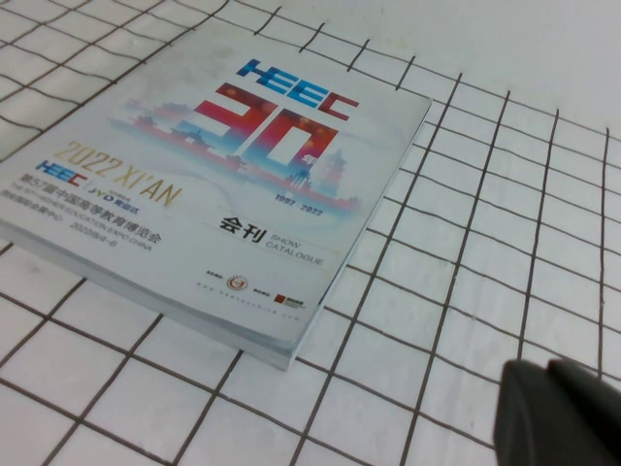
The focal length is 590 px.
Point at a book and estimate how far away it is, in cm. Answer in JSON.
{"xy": [214, 175], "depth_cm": 38.0}
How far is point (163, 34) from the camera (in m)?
0.497
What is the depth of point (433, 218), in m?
0.409
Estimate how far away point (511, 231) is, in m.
0.416
